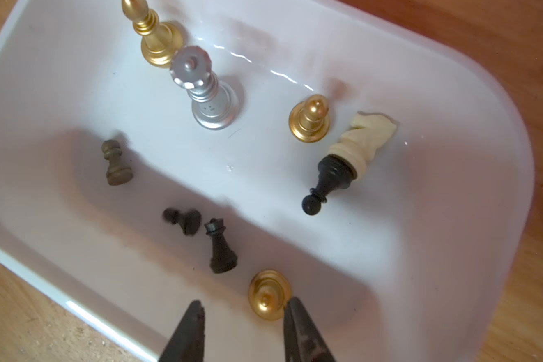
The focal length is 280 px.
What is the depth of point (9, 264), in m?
0.12
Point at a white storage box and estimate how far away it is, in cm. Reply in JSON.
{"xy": [1, 96], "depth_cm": 14.8}
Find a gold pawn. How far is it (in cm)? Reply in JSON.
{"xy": [268, 295], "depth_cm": 16.0}
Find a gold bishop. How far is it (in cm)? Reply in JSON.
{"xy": [150, 32], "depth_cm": 16.9}
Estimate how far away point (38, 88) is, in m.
0.16
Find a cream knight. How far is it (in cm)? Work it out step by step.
Position in the image: (360, 147)
Edges: (347, 130), (376, 151)
Size in pixels = √((376 − 347)² + (151 − 130)²) = 36 px
True size ≈ 2.0 cm
Distance from the camera = focal length × true size ÷ size in pixels = 280 × 2.0 ÷ 36 = 15.6 cm
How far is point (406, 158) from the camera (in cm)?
17.0
